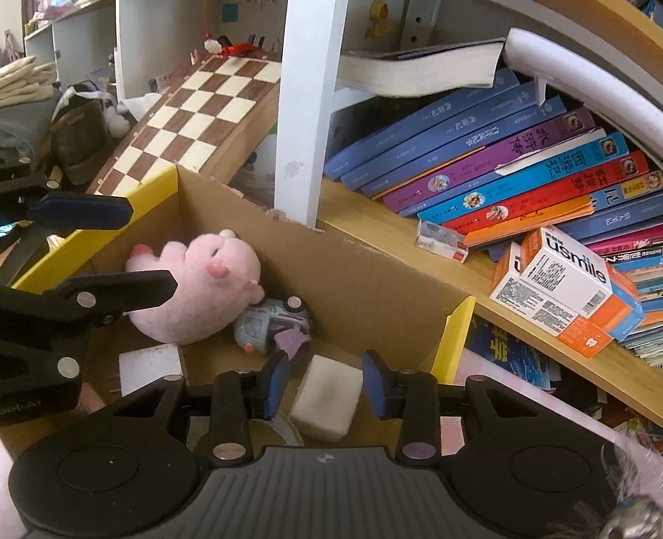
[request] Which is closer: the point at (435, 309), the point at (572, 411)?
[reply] That would be the point at (435, 309).
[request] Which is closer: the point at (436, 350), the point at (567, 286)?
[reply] That would be the point at (436, 350).
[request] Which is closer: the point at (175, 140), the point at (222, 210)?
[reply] That would be the point at (222, 210).
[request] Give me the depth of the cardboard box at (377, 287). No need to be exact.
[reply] It's 8 inches away.
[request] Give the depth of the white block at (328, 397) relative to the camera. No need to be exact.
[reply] 8 inches from the camera.
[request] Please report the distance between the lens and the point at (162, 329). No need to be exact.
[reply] That's 8 inches.
